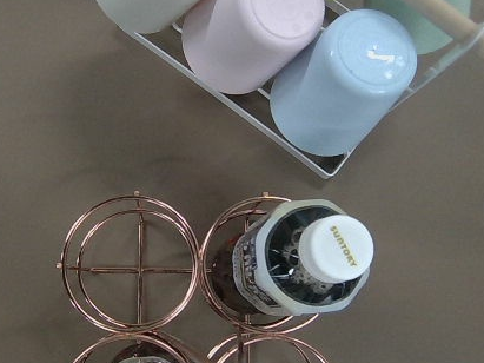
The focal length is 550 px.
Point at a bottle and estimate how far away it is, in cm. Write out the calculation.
Pixel: (302, 261)
Opposite edges: (292, 202), (292, 315)
Size in the image = 315 − 202 = 113 px
Actual size ≈ 6.7 cm
Depth = focal length × actual size ÷ size in the image = 550 × 6.7 ÷ 113 = 32.6 cm
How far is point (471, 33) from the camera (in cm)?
30.8
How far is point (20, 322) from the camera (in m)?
0.448
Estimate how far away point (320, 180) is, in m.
0.470
